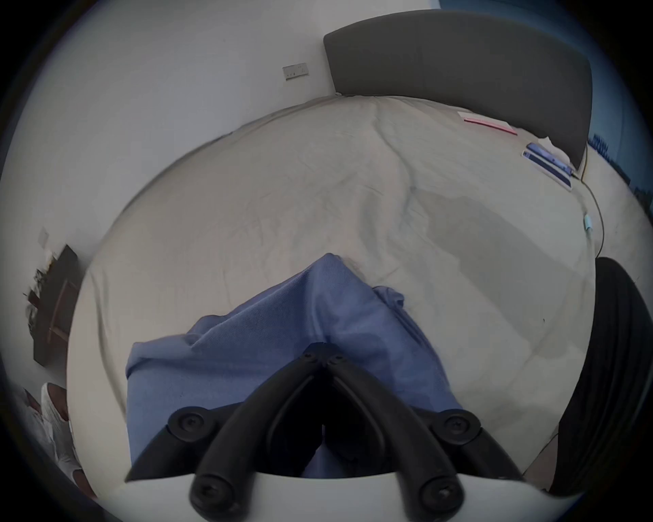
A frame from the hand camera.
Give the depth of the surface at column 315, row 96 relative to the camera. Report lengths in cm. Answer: about 104.6 cm
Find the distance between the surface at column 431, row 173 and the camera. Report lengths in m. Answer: about 0.225 m
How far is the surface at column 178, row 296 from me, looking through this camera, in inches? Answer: about 7.4 in
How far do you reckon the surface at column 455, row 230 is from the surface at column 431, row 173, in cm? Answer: about 11.1 cm
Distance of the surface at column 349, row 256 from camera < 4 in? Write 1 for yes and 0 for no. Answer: 0
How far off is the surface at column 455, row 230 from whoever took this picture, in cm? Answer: about 16.3 cm
